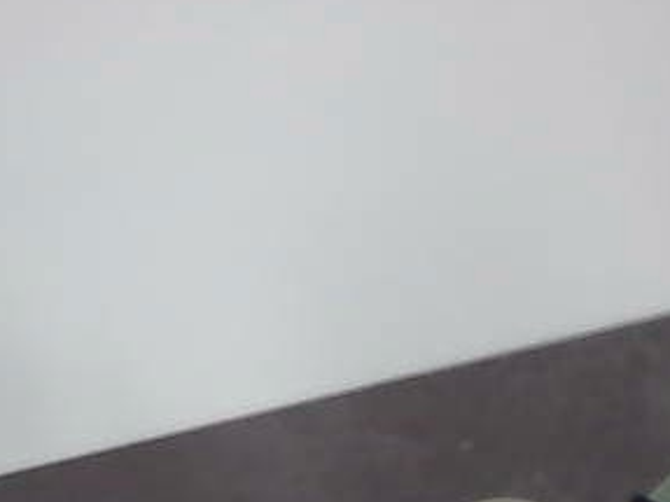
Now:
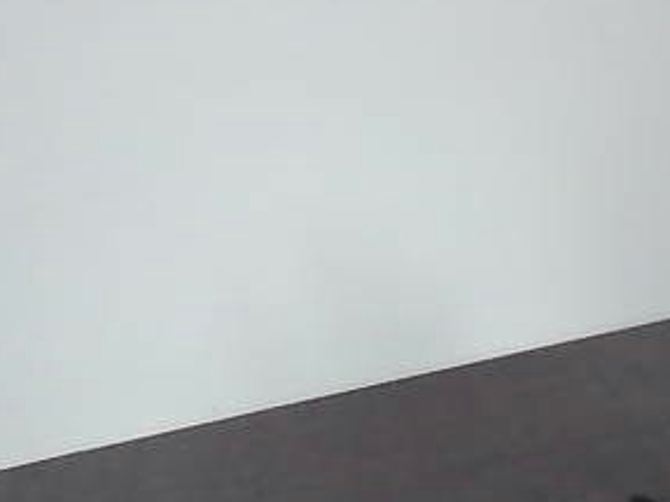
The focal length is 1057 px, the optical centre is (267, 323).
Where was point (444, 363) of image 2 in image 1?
[67, 453]
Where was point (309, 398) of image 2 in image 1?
out of view
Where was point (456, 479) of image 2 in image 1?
out of view
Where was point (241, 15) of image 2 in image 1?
out of view
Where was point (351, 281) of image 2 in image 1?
out of view
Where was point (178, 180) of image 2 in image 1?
out of view
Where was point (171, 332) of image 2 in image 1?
out of view
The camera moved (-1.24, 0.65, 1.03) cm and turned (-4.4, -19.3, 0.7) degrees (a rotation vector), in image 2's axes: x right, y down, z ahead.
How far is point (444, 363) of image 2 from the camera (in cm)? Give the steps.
Match in image 1: (67, 453)
Lens distortion: small
Without the rotation = (67, 453) rotated by (4.4, 19.3, -0.7) degrees = (428, 370)
Parallax in x = 428 - 444 = -16 px
Pixels from centre = 428 - 267 = 161 px
Depth = (focal length * move right - pixels from centre * move ahead) / parallax = (1057 * (-1.24) - 161 * 1.03) / (-16) = (-1310.68 - 165.83) / (-16) = -1476.51 / (-16) = 92.3 cm
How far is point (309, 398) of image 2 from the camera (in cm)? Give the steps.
Match in image 1: out of view, so can't triangulate
Estimated depth ≈ 93.3 cm
